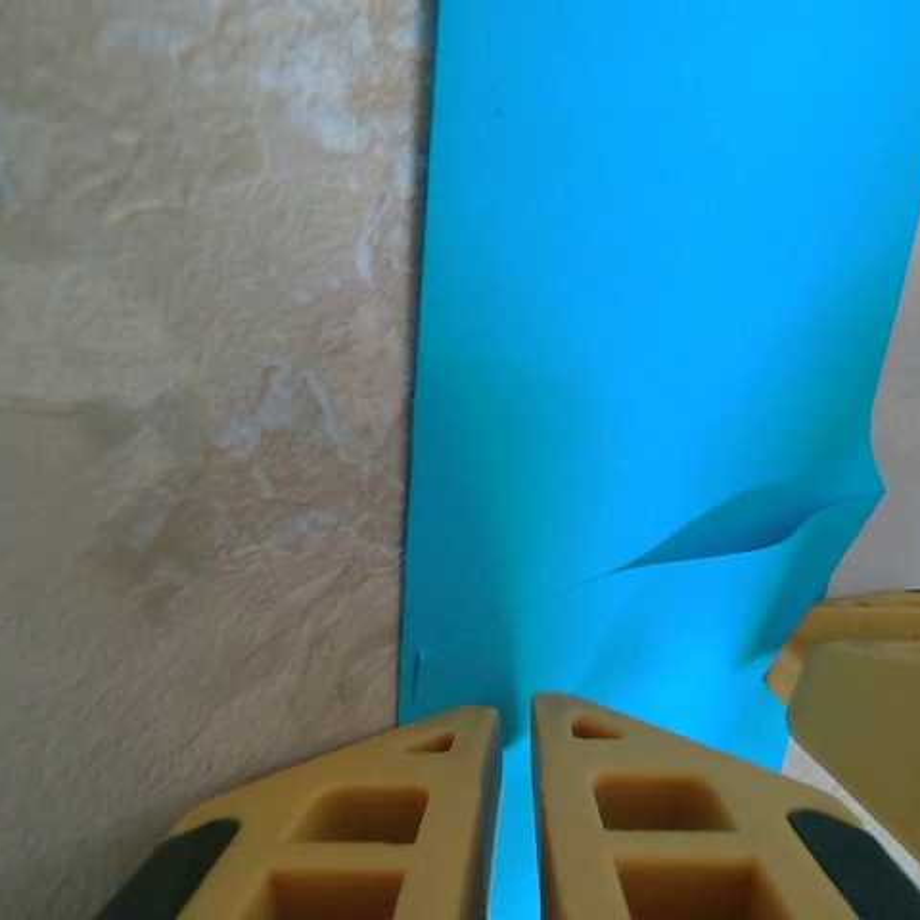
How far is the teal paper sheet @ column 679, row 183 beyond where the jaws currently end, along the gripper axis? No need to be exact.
2 cm
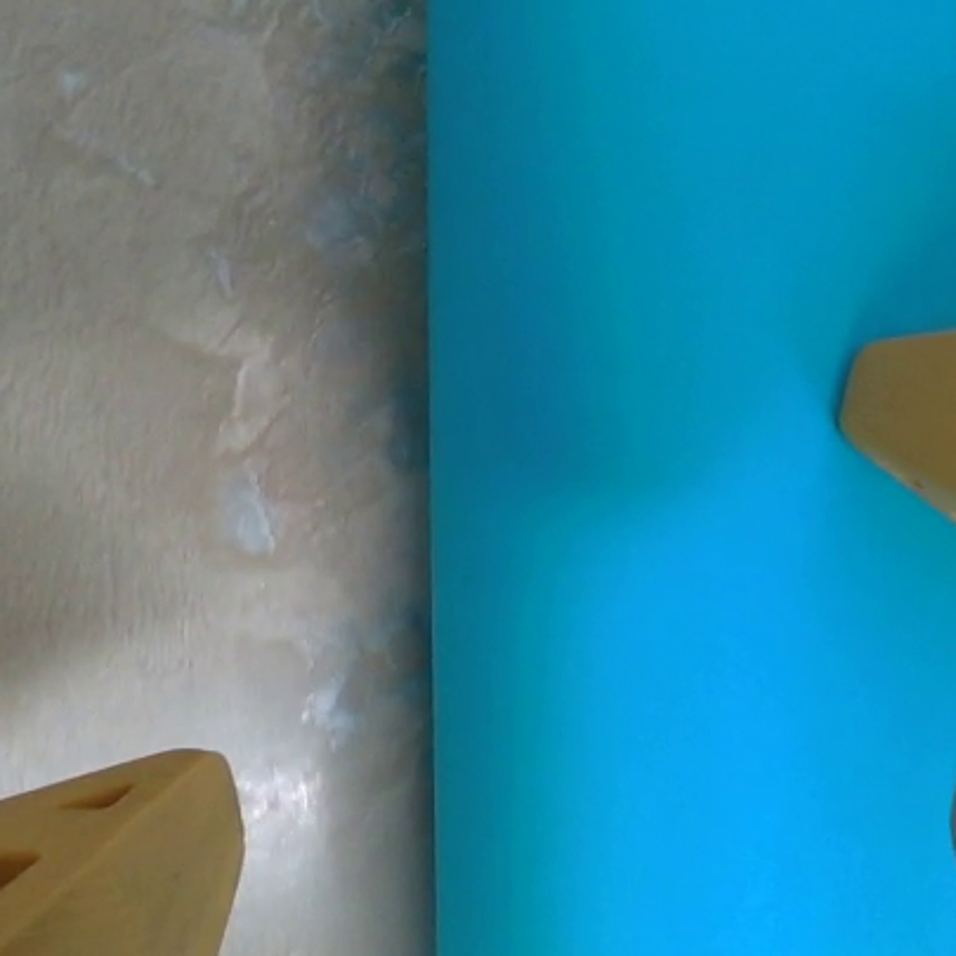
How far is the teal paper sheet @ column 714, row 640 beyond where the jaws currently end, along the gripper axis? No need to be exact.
4 cm
